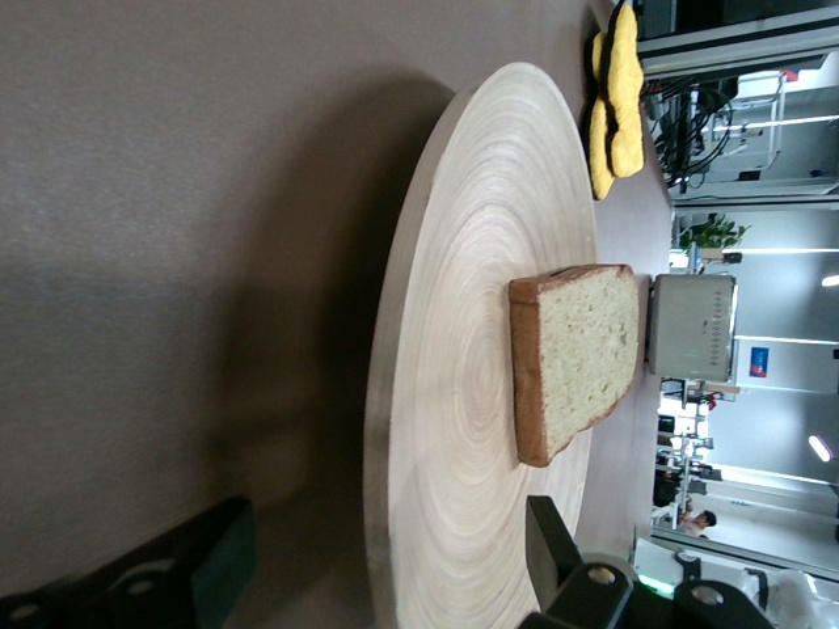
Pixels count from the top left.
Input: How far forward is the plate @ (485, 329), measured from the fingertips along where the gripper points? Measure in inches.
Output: 4.5 inches
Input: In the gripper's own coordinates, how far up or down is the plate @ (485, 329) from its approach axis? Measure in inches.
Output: up 1.9 inches
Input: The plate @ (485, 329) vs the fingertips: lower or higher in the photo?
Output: higher
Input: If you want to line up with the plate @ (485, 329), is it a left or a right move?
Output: right
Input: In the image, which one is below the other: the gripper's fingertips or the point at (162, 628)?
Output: the point at (162, 628)
